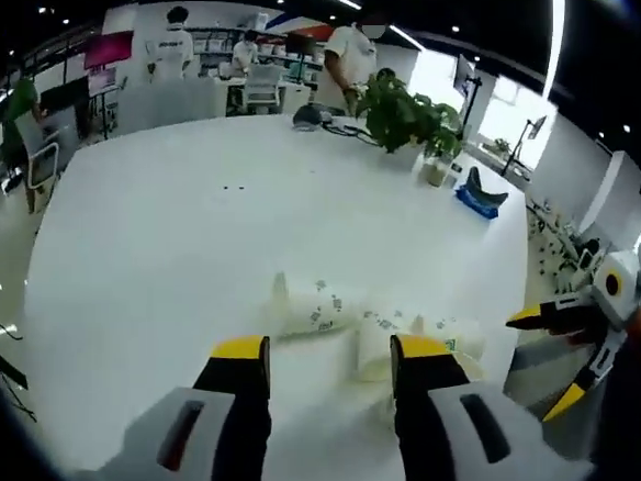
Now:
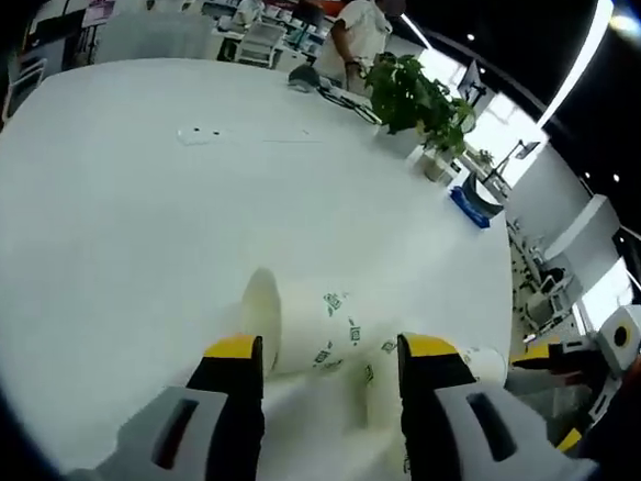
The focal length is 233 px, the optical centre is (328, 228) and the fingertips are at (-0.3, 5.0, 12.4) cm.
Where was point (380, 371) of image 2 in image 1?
[369, 337]
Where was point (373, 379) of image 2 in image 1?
[363, 342]
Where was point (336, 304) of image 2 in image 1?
[322, 285]
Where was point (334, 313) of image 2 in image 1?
[321, 290]
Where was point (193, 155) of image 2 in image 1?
[219, 205]
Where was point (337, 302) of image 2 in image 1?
[323, 284]
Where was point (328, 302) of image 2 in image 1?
[317, 285]
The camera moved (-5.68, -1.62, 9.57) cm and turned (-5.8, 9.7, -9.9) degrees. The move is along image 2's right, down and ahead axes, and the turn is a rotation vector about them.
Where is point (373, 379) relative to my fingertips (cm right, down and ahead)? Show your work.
Same point in image 1: (363, 342)
Lens distortion: too large to triangulate
Depth by eye ~ 14.4 cm
Right of the camera ~ 3.4 cm
Down from the camera ~ 11.2 cm
Offset = (right, down, depth) - fingertips = (3.4, 11.2, 14.4) - (-0.3, 5.0, 12.4) = (3.7, 6.2, 2.0) cm
Is that point where the fingertips would close? no
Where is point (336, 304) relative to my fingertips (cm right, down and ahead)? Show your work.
Same point in image 1: (322, 285)
Lens distortion: small
With the camera's turn undone = (322, 285) rotated by (5.8, -9.7, 9.9) degrees = (275, 256)
Shift in x = 275 - 336 = -61 px
Pixels from centre = 275 - 328 = -53 px
Depth = (focal length * move right - pixels from centre * move ahead) / shift = (233 * (-5.68) - (-53) * 9.57) / (-61) = (-1323.44 - (-507.21)) / (-61) = -816.23 / (-61) = 13.4 cm
Right of the camera ~ 0.5 cm
Down from the camera ~ 4.5 cm
Offset = (right, down, depth) - fingertips = (0.5, 4.5, 13.4) - (-0.3, 5.0, 12.4) = (0.8, -0.5, 1.0) cm
Is that point where the fingertips would close? maybe
